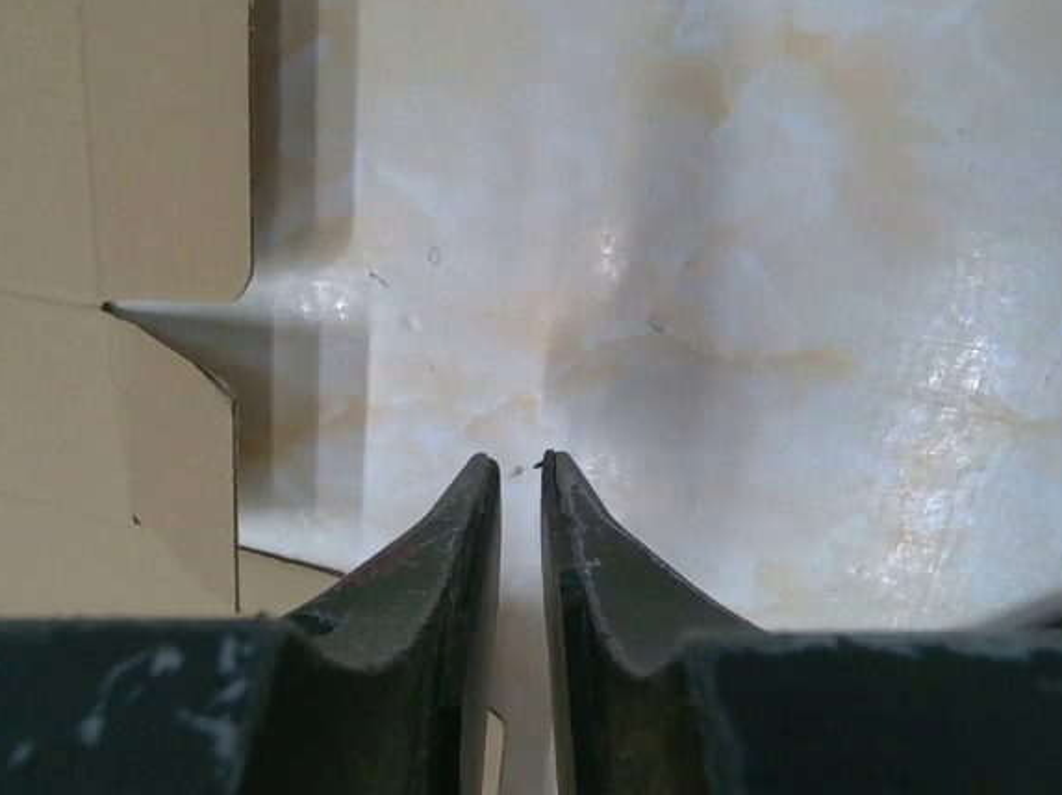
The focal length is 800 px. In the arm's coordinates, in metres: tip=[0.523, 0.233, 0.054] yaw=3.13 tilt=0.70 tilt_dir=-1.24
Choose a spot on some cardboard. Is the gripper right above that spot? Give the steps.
Cardboard: pixel (2, 45)
Where the gripper would land: (555, 424)
Offset right in the image ≈ -0.131 m
Offset up in the image ≈ 0.080 m
Image right, in the arm's axes = (cos(yaw), sin(yaw)) = (cos(3.13), sin(3.13)) = (-1.000, 0.012)
Image up, in the arm's axes = (-sin(yaw), cos(yaw)) = (-0.012, -1.000)
Move = offset right · image right + offset up · image up = -0.131 · (-1.000, 0.012) + 0.080 · (-0.012, -1.000) = (0.130, -0.082) m
Target = tip + move = (0.523, 0.233) + (0.130, -0.082) = (0.653, 0.151) m
Distance to move = √(0.130² + (-0.082)²) = 0.154 m
Lined up (within 0.02 m)? 0.154 ≥ 0.02, so no
